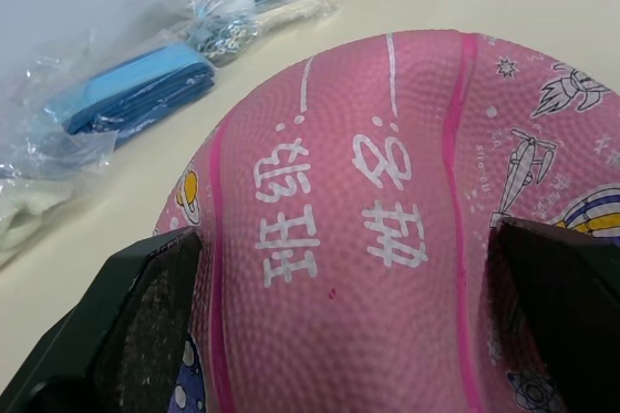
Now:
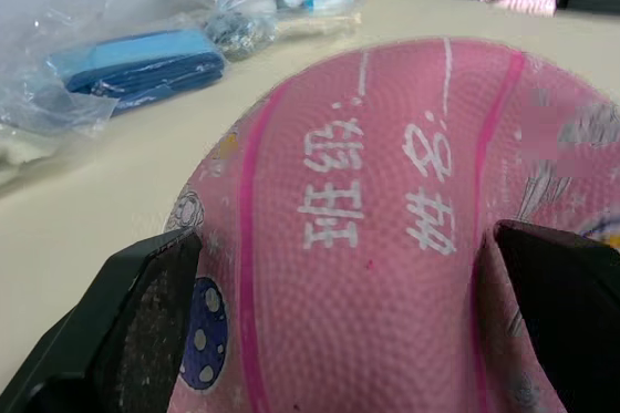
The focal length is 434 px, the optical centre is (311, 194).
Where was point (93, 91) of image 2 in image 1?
[94, 127]
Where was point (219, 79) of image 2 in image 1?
[212, 86]
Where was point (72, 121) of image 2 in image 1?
[79, 161]
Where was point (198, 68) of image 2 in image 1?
[189, 81]
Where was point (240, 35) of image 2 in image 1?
[224, 39]
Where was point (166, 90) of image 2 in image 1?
[163, 109]
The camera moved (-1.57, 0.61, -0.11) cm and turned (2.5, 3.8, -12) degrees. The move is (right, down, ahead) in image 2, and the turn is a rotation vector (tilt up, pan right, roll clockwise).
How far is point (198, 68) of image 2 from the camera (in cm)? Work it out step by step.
Match in image 1: (189, 81)
Lens distortion: small
With the camera's turn undone = (189, 81) rotated by (-2.5, -3.8, 12) degrees = (184, 73)
Disparity in x = 184 − 198 = -14 px
Pixels from centre = 184 − 311 = -127 px
Depth = (focal length × move right − pixels from centre × move ahead) / disparity = (434 × (-1.57) − (-127) × (-0.11)) / (-14) = (-681.38 − 13.97) / (-14) = -695.35 / (-14) = 49.7 cm
